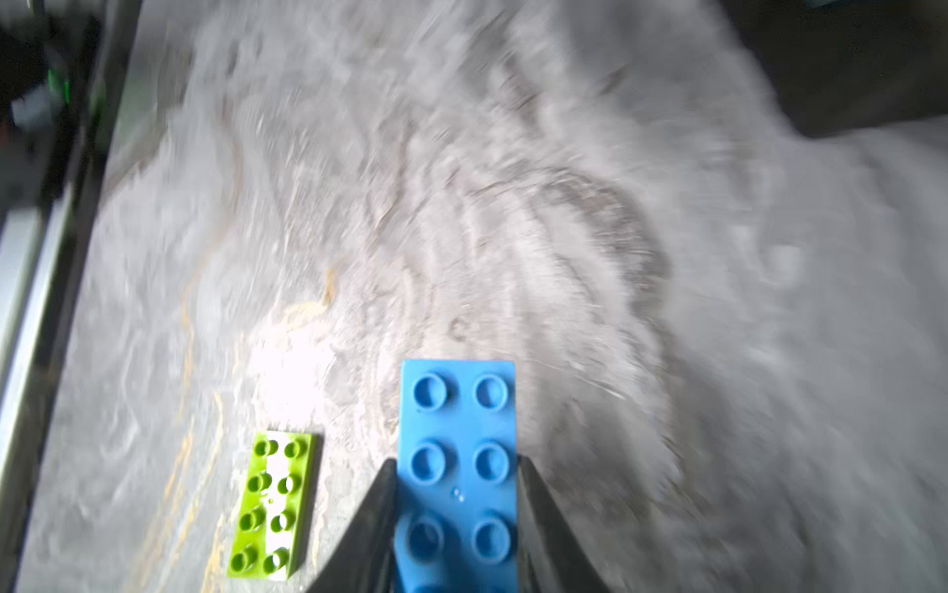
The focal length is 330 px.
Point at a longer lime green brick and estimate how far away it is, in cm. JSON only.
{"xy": [268, 544], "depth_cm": 17.2}
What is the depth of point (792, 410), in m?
0.204
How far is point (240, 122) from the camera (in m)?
0.266
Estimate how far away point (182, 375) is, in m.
0.205
